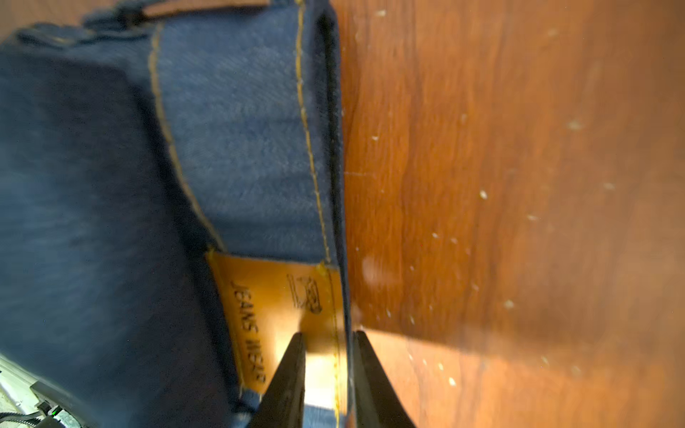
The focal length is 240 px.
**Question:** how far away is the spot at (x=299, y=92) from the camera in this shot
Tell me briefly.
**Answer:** Roughly 2.6 inches from the viewpoint.

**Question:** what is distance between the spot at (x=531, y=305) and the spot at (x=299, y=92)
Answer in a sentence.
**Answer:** I'd say 3.6 inches.

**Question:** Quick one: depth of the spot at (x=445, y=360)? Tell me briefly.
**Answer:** Depth: 3.6 inches.

